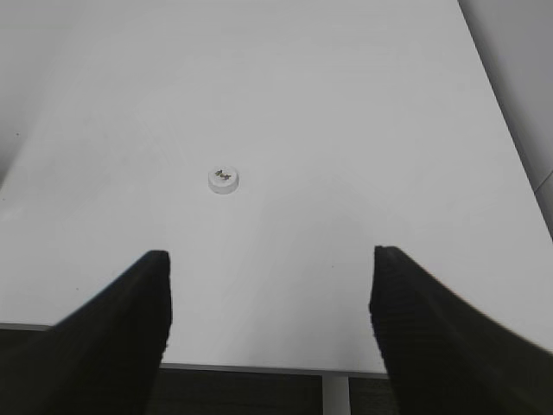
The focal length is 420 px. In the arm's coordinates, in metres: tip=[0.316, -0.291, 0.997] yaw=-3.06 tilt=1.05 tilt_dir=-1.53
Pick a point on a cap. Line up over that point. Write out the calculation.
Cap: pixel (223, 180)
Going straight down, the gripper lands at: (248, 413)
Offset right in the image ≈ -0.031 m
Offset up in the image ≈ 0.211 m
Image right, in the arm's axes = (cos(yaw), sin(yaw)) = (cos(-3.06), sin(-3.06)) = (-0.997, -0.082)
Image up, in the arm's axes = (-sin(yaw), cos(yaw)) = (0.082, -0.997)
Move = offset right · image right + offset up · image up = -0.031 · (-0.997, -0.082) + 0.211 · (0.082, -0.997) = (0.048, -0.208) m
New position = tip + move = (0.316, -0.291) + (0.048, -0.208) = (0.364, -0.499) m
Length of the move = √(0.048² + (-0.208)²) = 0.213 m
Lined up before the move (within 0.02 m)? 0.213 ≥ 0.02, so no
